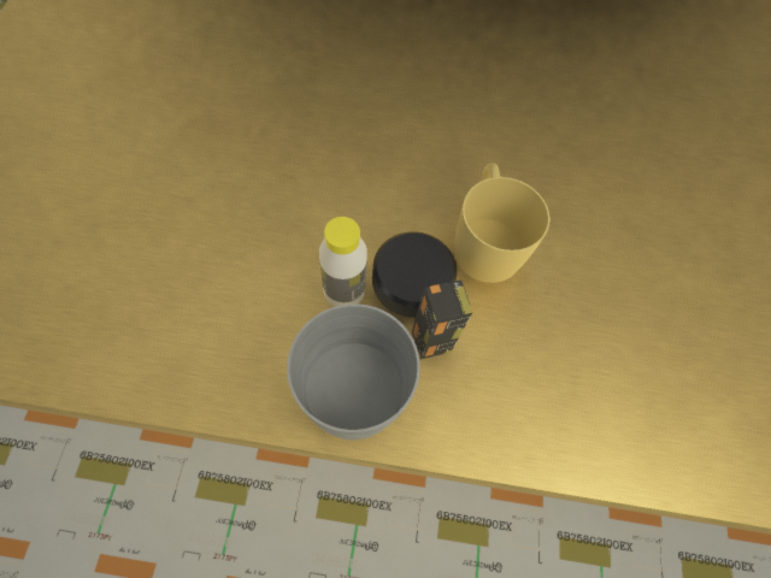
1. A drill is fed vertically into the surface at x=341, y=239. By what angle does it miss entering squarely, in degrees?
0 deg
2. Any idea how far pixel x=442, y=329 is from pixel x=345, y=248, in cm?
10.8 centimeters
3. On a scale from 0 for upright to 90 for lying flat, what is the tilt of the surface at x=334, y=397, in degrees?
90 deg
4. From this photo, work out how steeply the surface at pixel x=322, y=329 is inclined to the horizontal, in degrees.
85 deg
